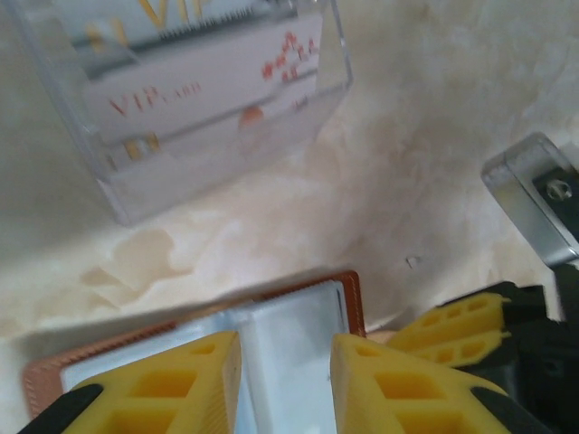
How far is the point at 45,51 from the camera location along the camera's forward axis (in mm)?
138

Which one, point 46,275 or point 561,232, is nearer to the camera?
point 561,232

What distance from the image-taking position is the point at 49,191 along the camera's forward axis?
0.140 metres

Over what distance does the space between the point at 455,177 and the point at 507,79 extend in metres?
0.088

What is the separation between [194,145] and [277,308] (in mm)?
85

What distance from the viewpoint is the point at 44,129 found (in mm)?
139

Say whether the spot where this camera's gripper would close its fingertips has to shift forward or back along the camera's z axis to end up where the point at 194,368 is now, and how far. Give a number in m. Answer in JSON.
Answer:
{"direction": "back", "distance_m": 0.023}

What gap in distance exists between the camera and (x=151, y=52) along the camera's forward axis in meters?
0.113

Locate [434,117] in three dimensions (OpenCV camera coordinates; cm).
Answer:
(9.6, -6.5, 22.4)

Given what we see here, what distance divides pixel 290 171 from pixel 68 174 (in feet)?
0.328

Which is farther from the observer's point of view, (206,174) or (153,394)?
(206,174)

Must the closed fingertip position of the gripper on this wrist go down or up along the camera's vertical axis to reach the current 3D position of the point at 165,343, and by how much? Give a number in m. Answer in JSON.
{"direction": "down", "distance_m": 0.022}

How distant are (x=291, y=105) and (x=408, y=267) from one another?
12.6cm

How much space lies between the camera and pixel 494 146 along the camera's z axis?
24.9 cm

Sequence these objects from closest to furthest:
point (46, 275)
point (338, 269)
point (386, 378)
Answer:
point (386, 378) → point (46, 275) → point (338, 269)

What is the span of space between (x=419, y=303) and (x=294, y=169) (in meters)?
0.121

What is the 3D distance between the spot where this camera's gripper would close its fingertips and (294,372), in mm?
94

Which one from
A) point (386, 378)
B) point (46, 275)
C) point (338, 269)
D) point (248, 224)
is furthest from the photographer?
point (338, 269)

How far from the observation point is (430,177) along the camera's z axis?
0.737 feet

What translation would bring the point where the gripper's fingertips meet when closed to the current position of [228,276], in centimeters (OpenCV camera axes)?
(-2.8, -0.7, 7.9)

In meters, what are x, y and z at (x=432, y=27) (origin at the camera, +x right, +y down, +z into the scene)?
(0.093, -0.120, 0.220)

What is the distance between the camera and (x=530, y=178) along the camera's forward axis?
11.1cm

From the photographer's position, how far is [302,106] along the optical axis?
164mm

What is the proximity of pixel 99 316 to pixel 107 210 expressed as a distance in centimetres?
4.5

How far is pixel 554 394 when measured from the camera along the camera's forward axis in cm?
11.6

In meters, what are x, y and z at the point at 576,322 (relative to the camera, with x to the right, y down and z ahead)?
(0.101, 0.035, 0.122)
